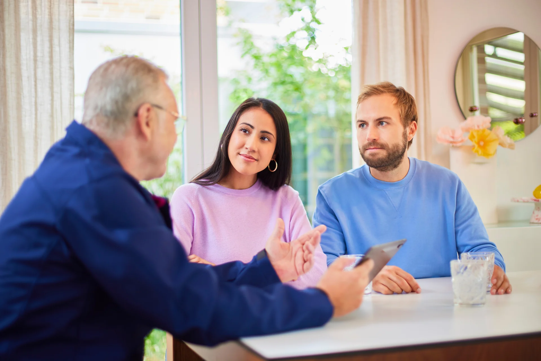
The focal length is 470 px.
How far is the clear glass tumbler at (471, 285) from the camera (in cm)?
121.5
